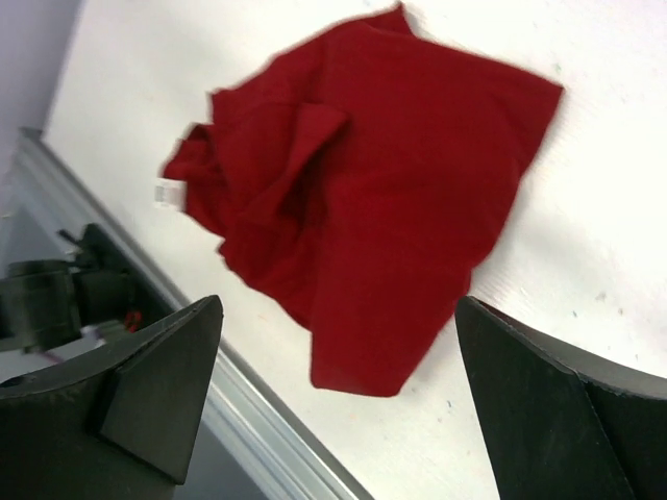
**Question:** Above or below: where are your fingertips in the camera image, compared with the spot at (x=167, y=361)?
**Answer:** The fingertips appear above the spot at (x=167, y=361) in the camera image.

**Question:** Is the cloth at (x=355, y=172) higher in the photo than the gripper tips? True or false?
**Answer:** True.

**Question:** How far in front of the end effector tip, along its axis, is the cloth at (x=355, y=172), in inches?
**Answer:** Roughly 6.1 in ahead of the tips.

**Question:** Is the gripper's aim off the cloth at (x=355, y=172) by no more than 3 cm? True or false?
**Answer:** False.

